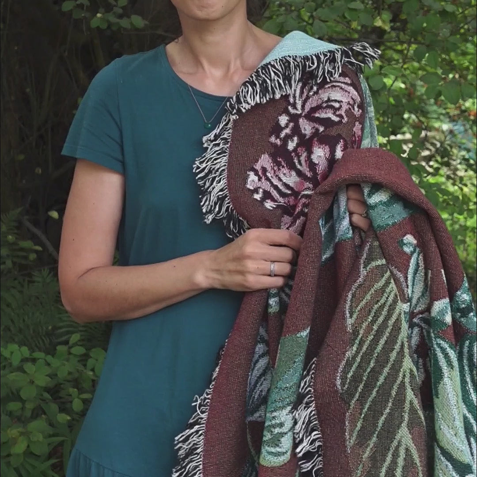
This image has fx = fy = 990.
the teal dress at <149, 233> depth (from camera):
108.2 cm
